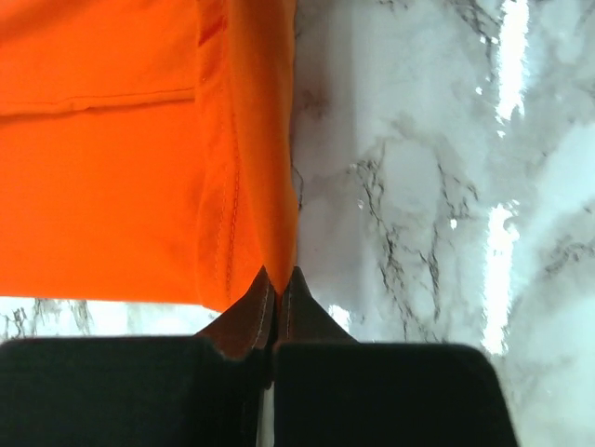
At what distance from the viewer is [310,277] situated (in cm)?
19.4

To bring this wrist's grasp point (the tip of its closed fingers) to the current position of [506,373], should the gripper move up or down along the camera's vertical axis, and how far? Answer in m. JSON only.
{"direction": "down", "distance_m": 0.051}

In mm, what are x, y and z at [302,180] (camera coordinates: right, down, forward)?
(1, -25, 189)

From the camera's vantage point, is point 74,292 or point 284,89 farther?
point 74,292

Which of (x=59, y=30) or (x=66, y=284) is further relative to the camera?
(x=66, y=284)

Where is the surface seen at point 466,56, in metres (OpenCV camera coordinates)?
(0.075, -0.077, 0.162)

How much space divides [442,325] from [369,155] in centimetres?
9.0

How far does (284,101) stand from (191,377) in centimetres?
15.1

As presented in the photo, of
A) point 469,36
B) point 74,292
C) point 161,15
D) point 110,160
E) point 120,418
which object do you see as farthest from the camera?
point 74,292

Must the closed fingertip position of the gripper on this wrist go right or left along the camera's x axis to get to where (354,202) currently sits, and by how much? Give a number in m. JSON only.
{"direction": "right", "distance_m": 0.034}

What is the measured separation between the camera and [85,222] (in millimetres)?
223

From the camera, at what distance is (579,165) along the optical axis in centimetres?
15.5

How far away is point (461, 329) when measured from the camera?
0.176 m

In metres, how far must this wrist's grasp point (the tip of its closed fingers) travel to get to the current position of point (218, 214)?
0.064

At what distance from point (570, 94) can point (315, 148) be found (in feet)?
0.371

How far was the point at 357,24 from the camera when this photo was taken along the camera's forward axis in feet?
0.568

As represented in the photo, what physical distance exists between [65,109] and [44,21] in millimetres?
50

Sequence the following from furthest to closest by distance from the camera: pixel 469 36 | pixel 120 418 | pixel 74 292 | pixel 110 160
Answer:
pixel 74 292 > pixel 110 160 > pixel 469 36 > pixel 120 418

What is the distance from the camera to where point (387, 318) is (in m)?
0.185

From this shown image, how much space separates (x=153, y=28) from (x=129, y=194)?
92 millimetres

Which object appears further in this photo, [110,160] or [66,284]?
[66,284]

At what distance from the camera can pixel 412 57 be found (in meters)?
0.168

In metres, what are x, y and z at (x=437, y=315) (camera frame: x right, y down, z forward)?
(0.068, 0.043, 0.178)

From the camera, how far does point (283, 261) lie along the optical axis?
0.140m

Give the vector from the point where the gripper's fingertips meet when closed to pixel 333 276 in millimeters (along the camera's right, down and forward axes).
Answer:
(24, 6, 41)

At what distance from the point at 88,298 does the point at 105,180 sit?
0.079 metres

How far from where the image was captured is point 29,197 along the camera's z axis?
230 millimetres
